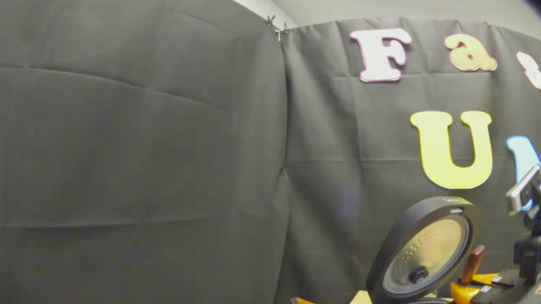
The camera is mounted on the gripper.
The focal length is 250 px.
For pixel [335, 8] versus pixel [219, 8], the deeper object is pixel [335, 8].
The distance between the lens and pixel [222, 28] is 93.1 centimetres.
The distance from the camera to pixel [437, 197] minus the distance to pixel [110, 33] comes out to -16.4 centimetres.
